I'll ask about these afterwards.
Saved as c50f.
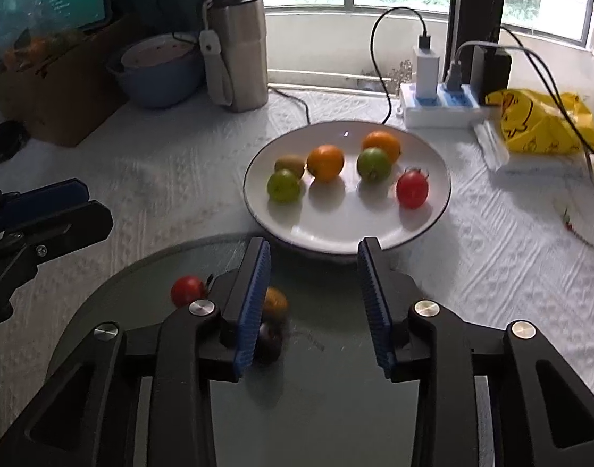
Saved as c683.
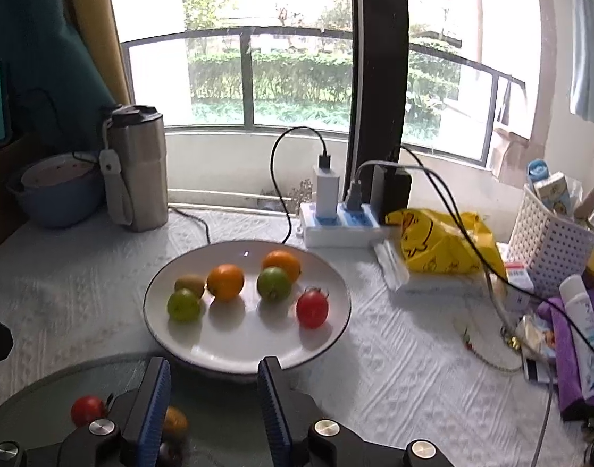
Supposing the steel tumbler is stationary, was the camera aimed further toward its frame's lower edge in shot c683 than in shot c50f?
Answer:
No
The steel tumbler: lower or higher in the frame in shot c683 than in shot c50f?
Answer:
Lower
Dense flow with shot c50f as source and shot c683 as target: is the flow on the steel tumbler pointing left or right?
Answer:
Left
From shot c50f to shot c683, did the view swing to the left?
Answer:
No
